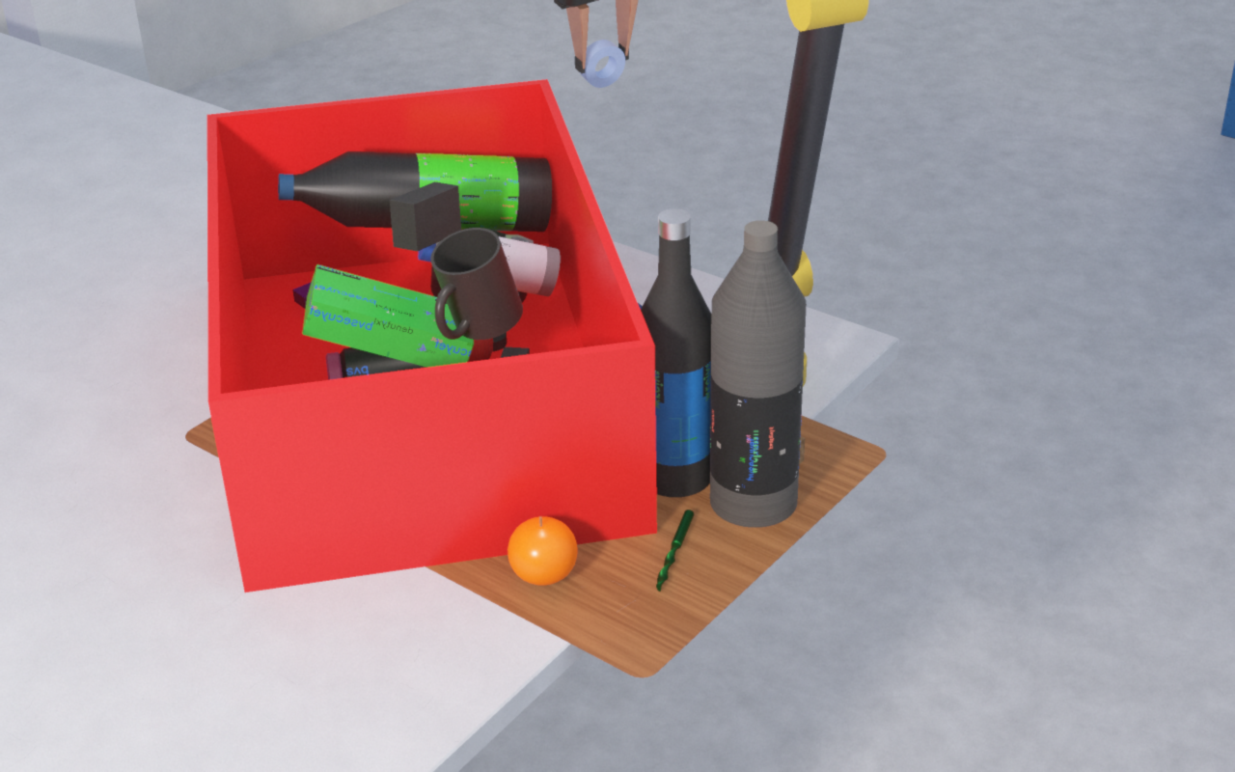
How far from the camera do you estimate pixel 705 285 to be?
6.838 feet

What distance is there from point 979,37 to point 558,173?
3136mm

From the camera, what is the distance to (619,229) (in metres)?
3.976

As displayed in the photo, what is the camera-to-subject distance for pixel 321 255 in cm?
211.7

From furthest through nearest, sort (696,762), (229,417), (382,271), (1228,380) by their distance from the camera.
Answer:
1. (1228,380)
2. (696,762)
3. (382,271)
4. (229,417)

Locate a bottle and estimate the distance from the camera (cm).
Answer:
(391, 175), 197.0 cm

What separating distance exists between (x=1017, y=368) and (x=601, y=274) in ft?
6.208

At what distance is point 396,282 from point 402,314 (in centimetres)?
32.3

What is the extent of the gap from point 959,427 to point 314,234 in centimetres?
160.2

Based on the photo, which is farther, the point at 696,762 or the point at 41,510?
the point at 696,762

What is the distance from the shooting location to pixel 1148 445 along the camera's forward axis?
3240 mm

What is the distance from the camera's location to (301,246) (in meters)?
2.105

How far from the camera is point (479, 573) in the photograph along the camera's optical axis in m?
1.651

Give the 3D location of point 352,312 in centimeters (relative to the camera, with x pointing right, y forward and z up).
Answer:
(-26.9, 175.0, 7.5)

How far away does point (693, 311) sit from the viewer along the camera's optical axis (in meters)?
1.636

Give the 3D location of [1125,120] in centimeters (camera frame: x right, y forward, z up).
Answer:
(129.1, 438.5, 67.5)

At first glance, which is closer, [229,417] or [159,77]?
[229,417]

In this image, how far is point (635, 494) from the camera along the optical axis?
166.3 cm
